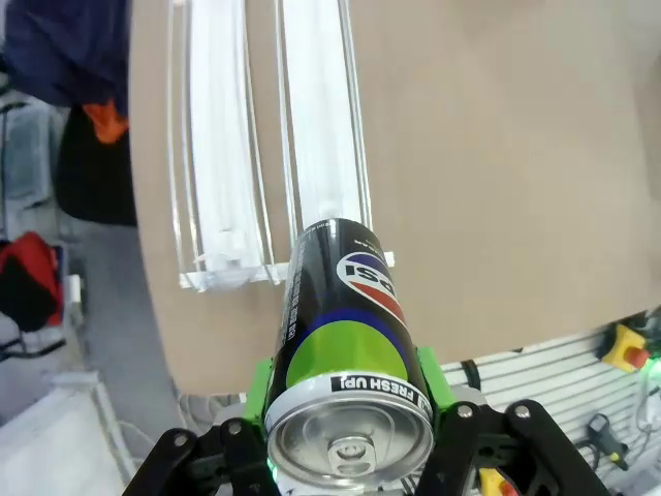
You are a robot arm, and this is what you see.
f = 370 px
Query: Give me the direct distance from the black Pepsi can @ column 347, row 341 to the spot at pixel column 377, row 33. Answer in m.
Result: 0.401 m
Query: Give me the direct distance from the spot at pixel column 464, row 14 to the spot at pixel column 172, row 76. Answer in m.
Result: 0.371 m
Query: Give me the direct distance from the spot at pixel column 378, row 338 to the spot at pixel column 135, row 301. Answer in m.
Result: 1.459 m
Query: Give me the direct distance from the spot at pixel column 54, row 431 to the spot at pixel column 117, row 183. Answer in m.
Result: 1.015 m
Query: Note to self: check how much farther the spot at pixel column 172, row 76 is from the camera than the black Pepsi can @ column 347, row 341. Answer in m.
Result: 0.256 m
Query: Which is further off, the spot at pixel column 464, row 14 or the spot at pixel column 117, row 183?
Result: the spot at pixel column 117, row 183
